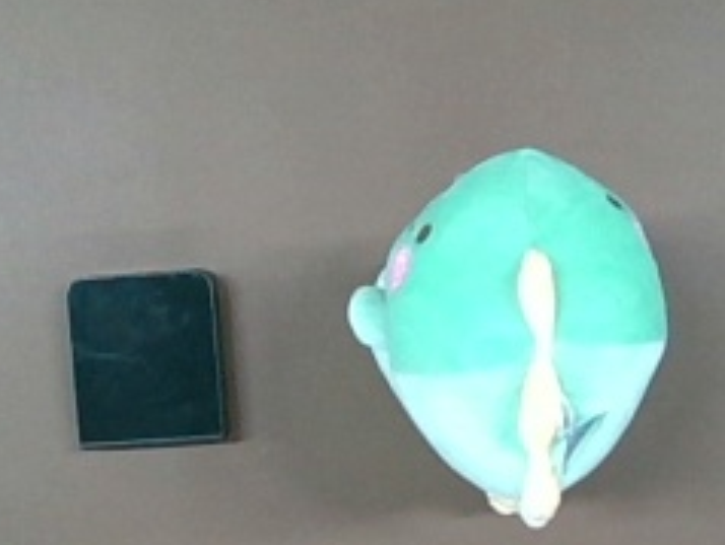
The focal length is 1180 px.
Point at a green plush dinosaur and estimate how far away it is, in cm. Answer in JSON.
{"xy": [516, 312], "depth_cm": 40.1}
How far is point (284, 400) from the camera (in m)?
0.587
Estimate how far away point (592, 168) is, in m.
0.573
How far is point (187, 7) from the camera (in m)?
0.571
